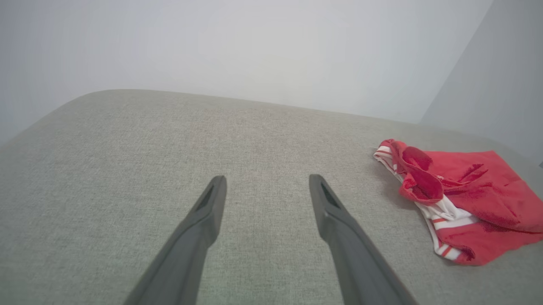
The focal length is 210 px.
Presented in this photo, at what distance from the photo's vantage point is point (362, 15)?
54.0 cm

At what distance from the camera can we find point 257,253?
0.586 feet

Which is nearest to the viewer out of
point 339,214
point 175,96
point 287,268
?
point 339,214

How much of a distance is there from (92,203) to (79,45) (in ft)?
1.893

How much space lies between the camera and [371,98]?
0.680m

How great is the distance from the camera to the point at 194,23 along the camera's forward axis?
524mm

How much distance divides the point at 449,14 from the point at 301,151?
63.8 centimetres

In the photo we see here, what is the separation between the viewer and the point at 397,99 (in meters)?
0.688

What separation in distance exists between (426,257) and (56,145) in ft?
1.473

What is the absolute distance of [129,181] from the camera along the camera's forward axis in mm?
218

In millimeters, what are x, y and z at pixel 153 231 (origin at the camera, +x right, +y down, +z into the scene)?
(-103, 78, 179)

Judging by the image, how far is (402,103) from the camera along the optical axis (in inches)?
27.50

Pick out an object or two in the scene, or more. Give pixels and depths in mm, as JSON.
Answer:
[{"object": "garment", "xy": [462, 199], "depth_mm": 226}]

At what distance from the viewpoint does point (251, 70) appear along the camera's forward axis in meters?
0.598

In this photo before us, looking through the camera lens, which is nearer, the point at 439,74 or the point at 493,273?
the point at 493,273

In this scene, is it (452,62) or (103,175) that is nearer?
(103,175)

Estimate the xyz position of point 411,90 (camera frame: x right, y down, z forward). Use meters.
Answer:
(0.466, -0.174, 0.674)
